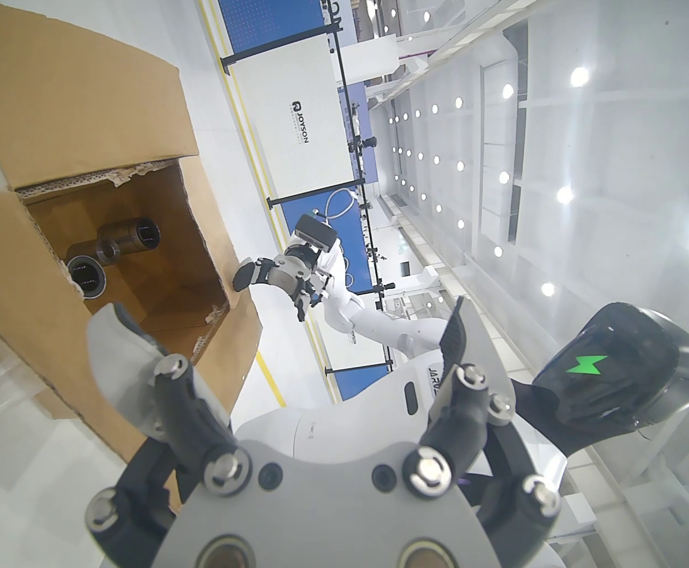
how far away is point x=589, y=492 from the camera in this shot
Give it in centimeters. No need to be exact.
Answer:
383 cm
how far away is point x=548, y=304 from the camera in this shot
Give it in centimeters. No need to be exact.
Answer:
502 cm
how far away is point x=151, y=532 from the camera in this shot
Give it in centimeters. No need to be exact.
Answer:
6 cm
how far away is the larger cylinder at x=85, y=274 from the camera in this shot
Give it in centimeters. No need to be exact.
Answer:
27 cm
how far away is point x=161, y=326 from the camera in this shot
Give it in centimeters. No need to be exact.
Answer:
40 cm
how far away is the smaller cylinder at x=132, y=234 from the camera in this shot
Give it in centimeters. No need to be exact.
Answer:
35 cm
